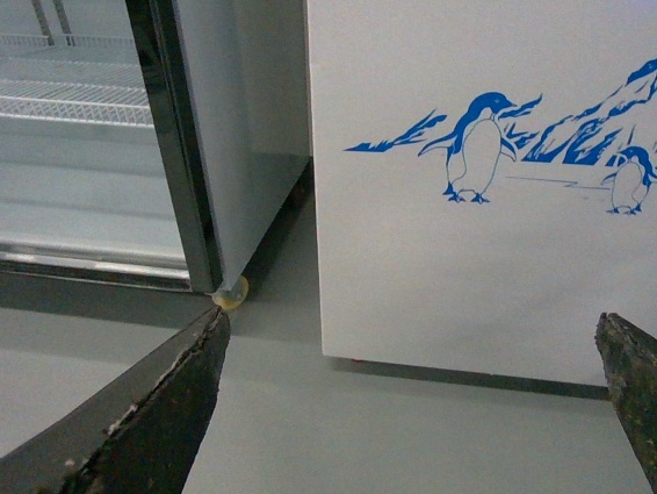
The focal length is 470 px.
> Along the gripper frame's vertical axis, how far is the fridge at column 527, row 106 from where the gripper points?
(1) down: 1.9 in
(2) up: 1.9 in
1
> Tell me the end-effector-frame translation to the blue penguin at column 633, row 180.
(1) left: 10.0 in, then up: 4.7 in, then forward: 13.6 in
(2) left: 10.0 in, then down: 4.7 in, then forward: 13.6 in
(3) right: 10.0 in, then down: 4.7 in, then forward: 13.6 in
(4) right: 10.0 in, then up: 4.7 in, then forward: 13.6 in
3
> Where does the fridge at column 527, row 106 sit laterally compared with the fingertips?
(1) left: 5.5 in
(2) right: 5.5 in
2
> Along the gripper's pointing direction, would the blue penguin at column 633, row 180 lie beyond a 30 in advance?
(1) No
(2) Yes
1
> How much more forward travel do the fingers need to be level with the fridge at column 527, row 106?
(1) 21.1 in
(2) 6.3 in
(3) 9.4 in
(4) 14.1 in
4
